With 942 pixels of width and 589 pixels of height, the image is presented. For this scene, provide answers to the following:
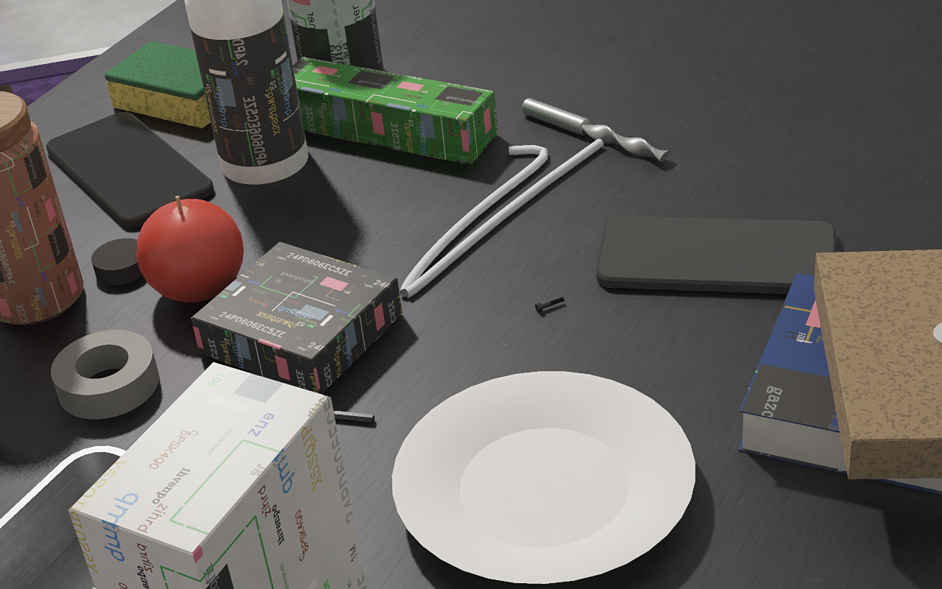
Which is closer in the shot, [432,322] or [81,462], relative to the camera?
[81,462]

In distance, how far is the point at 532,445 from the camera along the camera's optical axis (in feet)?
2.731

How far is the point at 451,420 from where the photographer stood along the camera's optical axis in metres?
0.842

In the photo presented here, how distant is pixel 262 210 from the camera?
3.456ft

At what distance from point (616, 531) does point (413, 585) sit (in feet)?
0.350

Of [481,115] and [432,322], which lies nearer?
[432,322]

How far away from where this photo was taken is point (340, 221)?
1034mm

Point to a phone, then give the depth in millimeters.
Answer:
(710, 253), 954 millimeters

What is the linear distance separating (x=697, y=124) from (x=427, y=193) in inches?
8.11

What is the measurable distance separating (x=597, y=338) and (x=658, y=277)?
62mm

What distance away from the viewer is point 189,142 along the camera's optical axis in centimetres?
113.7

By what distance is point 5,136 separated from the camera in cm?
89.1

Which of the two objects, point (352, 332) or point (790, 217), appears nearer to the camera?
point (352, 332)

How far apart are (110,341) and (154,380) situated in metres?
0.040

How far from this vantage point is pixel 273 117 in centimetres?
105.4

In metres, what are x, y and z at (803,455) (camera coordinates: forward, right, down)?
(0.806, 0.178, 0.086)

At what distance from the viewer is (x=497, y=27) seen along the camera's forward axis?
124.3cm

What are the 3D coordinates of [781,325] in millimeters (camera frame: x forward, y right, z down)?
(858, 177, 17)
